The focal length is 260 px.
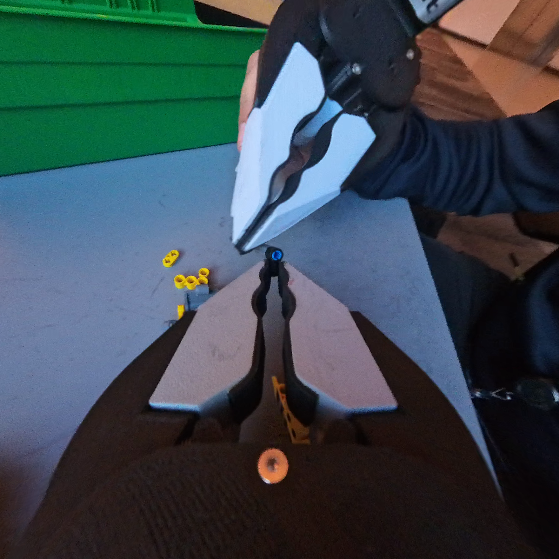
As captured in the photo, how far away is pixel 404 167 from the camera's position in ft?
0.921

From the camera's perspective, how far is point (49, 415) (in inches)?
5.16

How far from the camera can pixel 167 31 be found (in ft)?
0.613

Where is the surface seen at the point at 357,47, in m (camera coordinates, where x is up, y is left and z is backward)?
(0.121, -0.041, -0.138)

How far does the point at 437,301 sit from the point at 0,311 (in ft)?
1.077

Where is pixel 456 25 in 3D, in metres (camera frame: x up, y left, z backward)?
(3.760, -2.631, -3.979)

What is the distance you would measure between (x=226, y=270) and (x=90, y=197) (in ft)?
0.428

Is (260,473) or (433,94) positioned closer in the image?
(260,473)

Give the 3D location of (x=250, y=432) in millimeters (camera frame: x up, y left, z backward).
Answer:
(-91, 17, -148)

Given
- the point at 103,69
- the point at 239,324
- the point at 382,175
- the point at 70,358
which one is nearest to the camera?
the point at 239,324

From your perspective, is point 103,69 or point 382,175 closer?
point 103,69

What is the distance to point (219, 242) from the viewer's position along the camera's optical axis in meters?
0.220

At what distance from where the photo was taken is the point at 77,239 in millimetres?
190

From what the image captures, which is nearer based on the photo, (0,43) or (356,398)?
(356,398)

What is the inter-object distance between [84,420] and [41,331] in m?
0.134

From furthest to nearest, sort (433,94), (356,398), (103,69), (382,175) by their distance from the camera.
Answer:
1. (433,94)
2. (382,175)
3. (103,69)
4. (356,398)

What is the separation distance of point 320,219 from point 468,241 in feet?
5.209

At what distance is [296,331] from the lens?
8.6cm

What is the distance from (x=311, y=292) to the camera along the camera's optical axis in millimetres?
105

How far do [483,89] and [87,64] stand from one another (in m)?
4.500

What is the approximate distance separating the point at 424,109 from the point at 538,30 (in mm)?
3357

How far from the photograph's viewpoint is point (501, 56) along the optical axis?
13.621ft

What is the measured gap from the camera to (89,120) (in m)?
0.204
